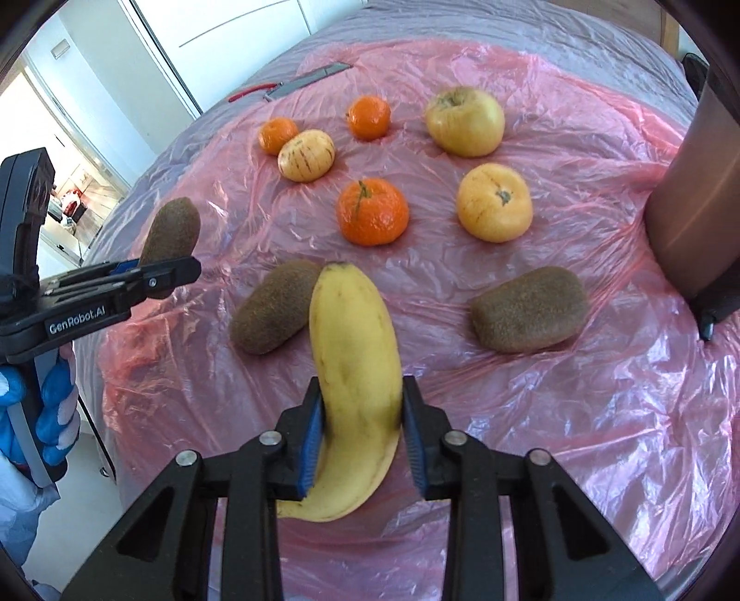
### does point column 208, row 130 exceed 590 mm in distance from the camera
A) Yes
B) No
B)

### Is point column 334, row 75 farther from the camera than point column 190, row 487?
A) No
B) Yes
B)

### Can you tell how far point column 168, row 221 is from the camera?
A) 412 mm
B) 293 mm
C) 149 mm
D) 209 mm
C)

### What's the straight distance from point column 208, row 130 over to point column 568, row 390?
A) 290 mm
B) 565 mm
B)

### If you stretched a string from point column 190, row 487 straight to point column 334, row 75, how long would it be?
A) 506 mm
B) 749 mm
A)

